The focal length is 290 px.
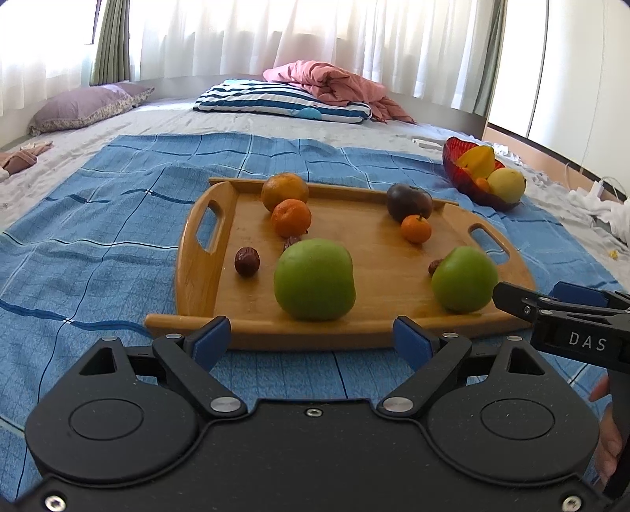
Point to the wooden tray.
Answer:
(205, 272)

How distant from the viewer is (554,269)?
0.350 metres

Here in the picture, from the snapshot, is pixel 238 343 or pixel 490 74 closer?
pixel 238 343

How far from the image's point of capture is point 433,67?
1.450 meters

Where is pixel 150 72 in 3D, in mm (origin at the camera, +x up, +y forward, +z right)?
(998, 1256, -926)

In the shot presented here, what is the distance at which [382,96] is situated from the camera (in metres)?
1.342

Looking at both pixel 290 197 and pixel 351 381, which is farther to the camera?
pixel 290 197

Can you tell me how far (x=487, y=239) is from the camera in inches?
14.01

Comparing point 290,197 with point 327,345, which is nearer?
point 327,345

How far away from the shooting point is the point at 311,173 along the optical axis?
45.5 cm

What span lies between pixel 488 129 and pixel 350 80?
3.446ft

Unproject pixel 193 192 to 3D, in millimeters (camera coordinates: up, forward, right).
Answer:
(76, 372, -164)

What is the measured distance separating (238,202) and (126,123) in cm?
79.9

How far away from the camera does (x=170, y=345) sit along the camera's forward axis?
0.086m

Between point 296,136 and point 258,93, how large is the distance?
44.5 cm

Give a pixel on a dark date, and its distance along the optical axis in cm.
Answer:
(247,261), 24.0 cm

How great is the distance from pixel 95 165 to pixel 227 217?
0.328 metres

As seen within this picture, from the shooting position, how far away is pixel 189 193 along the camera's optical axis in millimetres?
369

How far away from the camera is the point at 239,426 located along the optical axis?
0.052 meters
